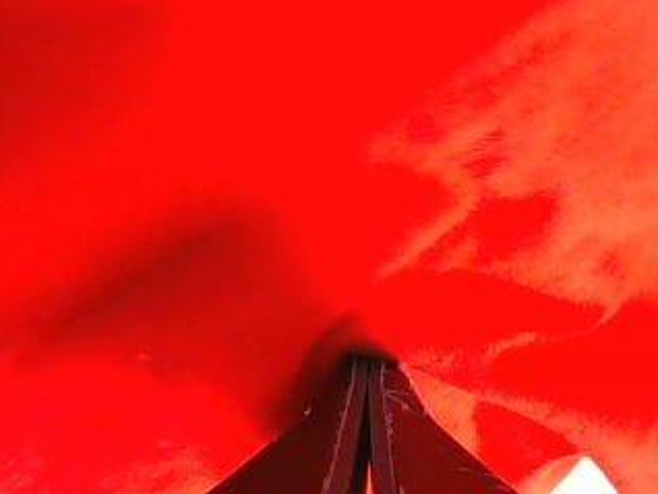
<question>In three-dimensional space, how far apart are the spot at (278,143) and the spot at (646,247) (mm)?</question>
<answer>77 millimetres</answer>
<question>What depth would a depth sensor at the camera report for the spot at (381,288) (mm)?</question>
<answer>141 millimetres</answer>
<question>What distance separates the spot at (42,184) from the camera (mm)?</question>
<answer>120 millimetres</answer>
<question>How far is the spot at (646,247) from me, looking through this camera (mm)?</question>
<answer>154 millimetres</answer>
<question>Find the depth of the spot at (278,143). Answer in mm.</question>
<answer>125 millimetres</answer>
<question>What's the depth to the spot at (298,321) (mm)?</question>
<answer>143 millimetres</answer>
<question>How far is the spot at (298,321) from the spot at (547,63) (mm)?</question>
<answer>60 millimetres</answer>
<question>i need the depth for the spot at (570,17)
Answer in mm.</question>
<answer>123 millimetres</answer>
